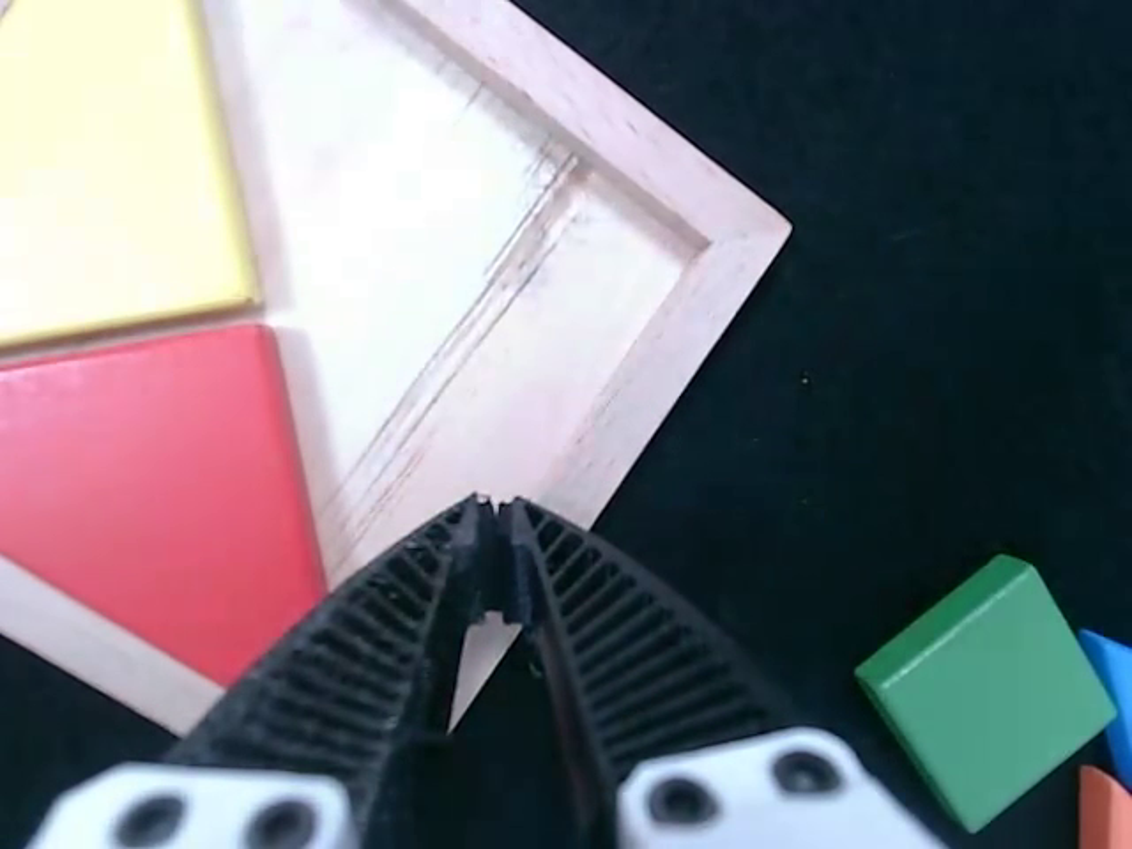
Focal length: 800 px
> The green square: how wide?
Close to 3.5 cm.
